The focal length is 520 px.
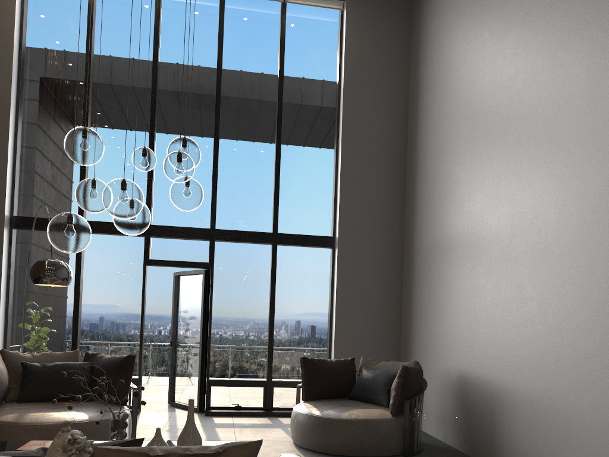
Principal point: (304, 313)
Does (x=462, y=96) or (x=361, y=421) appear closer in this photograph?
(x=361, y=421)

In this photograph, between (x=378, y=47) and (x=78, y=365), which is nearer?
(x=78, y=365)

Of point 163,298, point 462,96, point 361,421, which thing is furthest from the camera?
point 163,298

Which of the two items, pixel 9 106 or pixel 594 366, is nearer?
pixel 594 366

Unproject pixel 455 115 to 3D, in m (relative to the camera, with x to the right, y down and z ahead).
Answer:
(1.70, -2.22, 5.84)

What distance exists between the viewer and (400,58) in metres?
7.41

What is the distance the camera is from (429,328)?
20.8 ft

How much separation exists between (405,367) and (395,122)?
398 cm

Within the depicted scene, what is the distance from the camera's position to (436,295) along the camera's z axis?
618 cm

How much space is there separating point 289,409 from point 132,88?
4880 millimetres

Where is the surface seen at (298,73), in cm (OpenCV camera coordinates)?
(-9, -343, 744)

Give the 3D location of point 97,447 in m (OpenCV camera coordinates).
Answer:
(-0.66, 0.43, 1.67)

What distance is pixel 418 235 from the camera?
6824 mm

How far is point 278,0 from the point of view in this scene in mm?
7265

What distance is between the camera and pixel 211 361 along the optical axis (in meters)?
7.17

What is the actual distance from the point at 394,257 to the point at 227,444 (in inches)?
231

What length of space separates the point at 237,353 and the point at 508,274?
388 centimetres

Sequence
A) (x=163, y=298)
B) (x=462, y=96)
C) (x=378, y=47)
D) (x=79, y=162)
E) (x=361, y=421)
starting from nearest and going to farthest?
(x=79, y=162) → (x=361, y=421) → (x=462, y=96) → (x=378, y=47) → (x=163, y=298)

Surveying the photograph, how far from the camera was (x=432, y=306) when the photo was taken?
627 cm

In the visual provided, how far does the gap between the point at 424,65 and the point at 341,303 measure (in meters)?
3.32

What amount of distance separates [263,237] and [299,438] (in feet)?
10.1

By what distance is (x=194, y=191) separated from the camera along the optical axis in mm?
3597

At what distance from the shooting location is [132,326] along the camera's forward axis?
23.0ft
